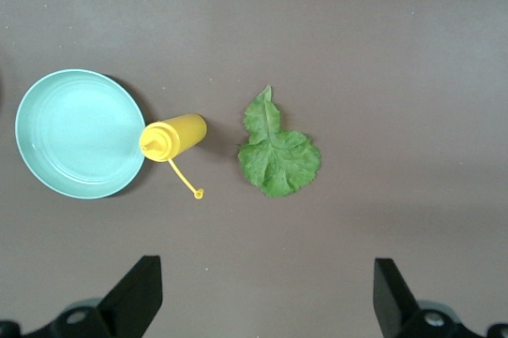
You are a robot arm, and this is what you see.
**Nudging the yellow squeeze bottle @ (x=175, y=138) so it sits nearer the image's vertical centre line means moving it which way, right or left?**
right

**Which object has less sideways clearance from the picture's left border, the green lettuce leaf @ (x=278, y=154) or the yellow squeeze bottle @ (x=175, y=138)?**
the yellow squeeze bottle

